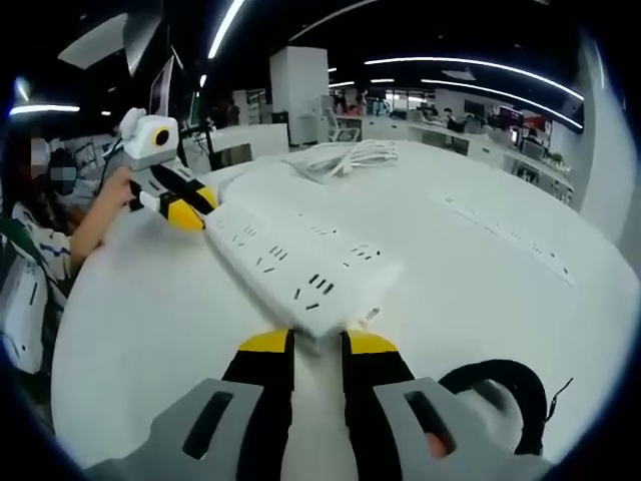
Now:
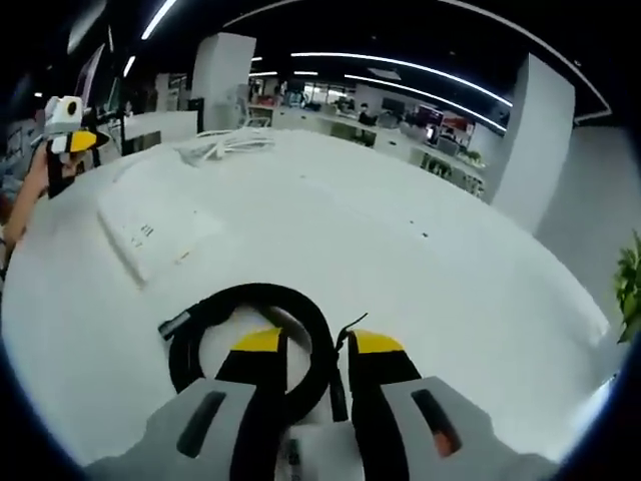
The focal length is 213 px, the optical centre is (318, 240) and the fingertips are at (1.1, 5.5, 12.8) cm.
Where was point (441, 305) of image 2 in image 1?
out of view
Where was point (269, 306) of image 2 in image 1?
[483, 377]
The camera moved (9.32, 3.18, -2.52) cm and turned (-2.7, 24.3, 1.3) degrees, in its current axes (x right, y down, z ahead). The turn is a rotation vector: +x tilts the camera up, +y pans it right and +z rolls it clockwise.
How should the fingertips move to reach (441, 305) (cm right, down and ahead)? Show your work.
In image 1: out of view, so can't triangulate
Depth ≈ 16.7 cm
Right of the camera ≈ 11.4 cm
Down from the camera ≈ 6.0 cm
Offset = (right, down, depth) − fingertips = (11.4, 6.0, 16.7) − (1.1, 5.5, 12.8) = (10.3, 0.5, 3.9) cm
Between the fingers? no
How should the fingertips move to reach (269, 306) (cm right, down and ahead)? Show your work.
In image 1: (483, 377)
Lens distortion: too large to triangulate
Depth ≈ 14.1 cm
Right of the camera ≈ -3.4 cm
Down from the camera ≈ 4.6 cm
Offset = (right, down, depth) − fingertips = (-3.4, 4.6, 14.1) − (1.1, 5.5, 12.8) = (-4.5, -0.9, 1.3) cm
Between the fingers? maybe
